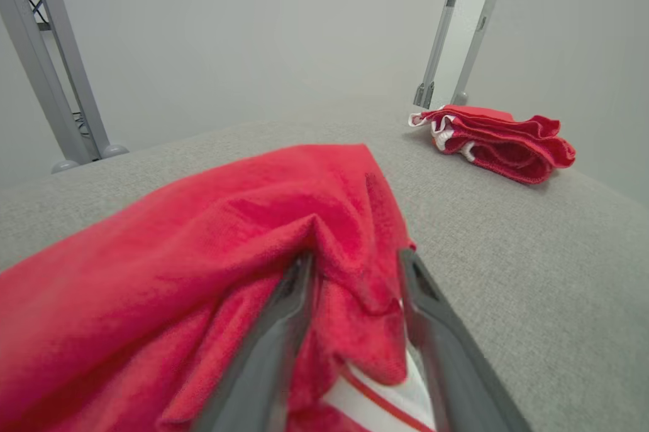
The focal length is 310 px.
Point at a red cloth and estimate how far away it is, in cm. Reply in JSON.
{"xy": [518, 149], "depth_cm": 30.6}
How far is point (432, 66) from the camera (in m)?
1.056
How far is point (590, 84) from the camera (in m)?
0.764
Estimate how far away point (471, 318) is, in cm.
17.4
